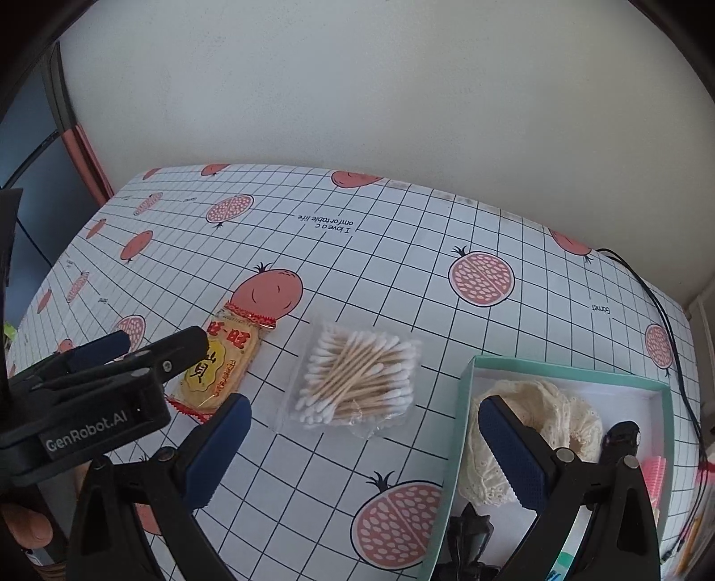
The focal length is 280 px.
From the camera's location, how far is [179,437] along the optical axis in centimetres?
16.6

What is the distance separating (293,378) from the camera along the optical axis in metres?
0.193

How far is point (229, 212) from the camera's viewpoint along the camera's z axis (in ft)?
1.034

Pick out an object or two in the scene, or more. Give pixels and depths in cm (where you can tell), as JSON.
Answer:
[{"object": "teal box", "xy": [463, 429], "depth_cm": 13.9}, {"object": "black cable", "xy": [662, 313]}]

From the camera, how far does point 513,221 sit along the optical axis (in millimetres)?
272

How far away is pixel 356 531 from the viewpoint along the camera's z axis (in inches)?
5.26

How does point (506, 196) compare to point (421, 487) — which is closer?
point (421, 487)

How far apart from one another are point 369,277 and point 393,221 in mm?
82

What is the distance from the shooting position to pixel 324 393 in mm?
162

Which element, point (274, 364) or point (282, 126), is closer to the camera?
point (274, 364)

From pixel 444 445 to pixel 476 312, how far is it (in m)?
0.110

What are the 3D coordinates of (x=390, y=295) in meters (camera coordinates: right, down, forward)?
(0.024, -0.016, 0.227)

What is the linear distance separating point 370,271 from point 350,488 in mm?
176

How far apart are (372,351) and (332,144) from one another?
366 mm

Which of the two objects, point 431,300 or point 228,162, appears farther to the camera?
point 228,162

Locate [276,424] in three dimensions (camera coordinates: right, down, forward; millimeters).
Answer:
(-59, 76, 175)

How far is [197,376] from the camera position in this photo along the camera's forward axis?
0.166 meters

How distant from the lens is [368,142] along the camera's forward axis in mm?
356
